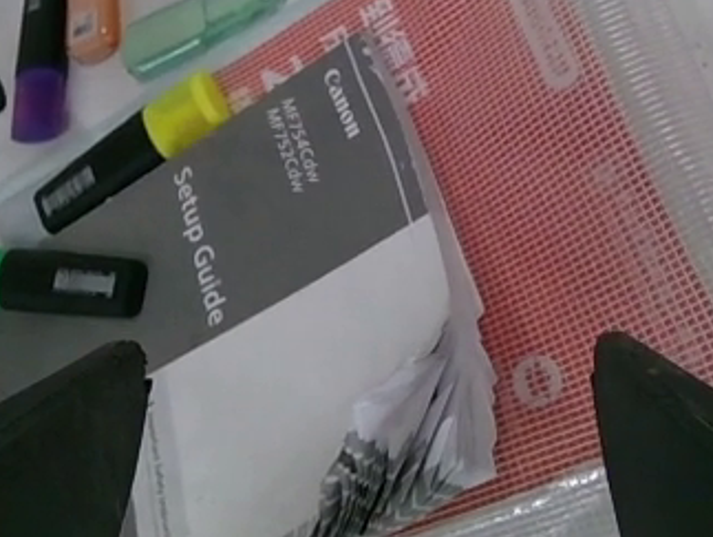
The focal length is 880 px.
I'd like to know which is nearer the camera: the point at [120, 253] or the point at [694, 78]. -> The point at [694, 78]
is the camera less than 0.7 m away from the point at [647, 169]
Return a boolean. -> True
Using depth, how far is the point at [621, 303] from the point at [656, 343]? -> Approximately 0.017 m
